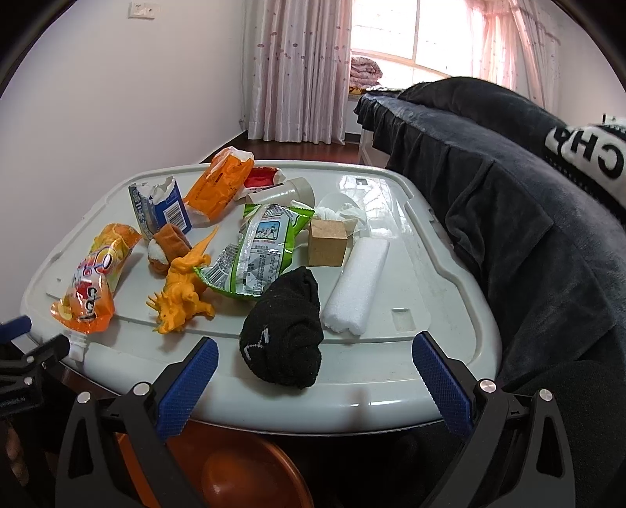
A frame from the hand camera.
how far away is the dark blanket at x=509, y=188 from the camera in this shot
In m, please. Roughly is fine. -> 0.18 meters.
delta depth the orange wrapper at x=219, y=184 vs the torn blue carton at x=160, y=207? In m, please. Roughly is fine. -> 0.06 meters.
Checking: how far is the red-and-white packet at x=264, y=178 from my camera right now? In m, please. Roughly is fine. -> 0.33 meters.
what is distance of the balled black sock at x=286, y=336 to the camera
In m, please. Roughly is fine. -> 0.13 meters.
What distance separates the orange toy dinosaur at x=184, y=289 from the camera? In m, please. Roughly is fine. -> 0.17 meters.
